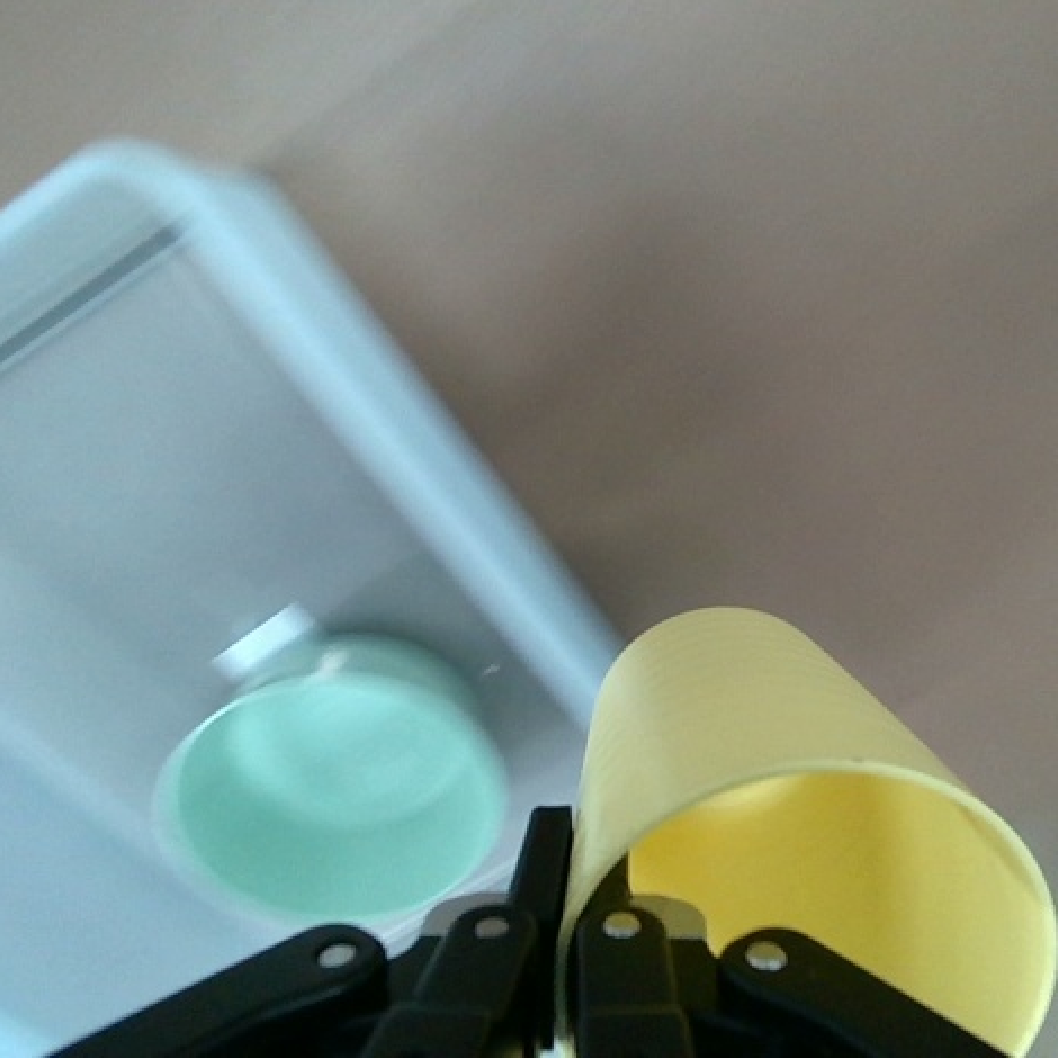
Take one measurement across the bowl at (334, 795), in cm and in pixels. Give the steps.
Physical size ≈ 11.3 cm
Edge pixels: (232, 892), (460, 687)
Apparent size = sqrt((460 - 232)^2 + (892 - 687)^2) = 307 px
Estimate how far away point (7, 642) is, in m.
0.326
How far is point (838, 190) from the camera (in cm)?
30.3
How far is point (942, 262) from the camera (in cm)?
32.0
